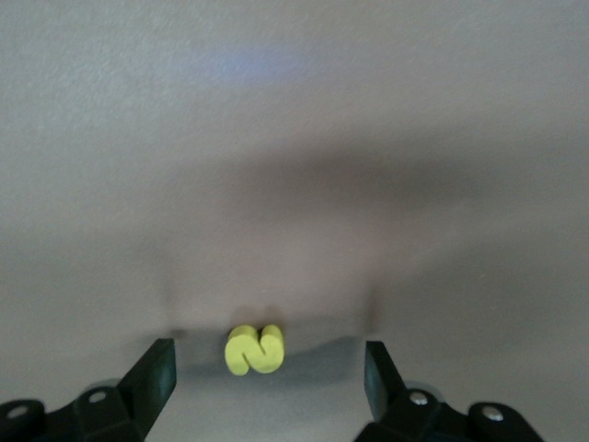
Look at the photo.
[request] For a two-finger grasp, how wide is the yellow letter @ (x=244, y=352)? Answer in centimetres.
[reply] approximately 1.7 cm
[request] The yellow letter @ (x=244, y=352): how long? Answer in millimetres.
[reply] approximately 25 mm
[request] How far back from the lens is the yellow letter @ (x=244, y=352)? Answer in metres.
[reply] approximately 0.149 m
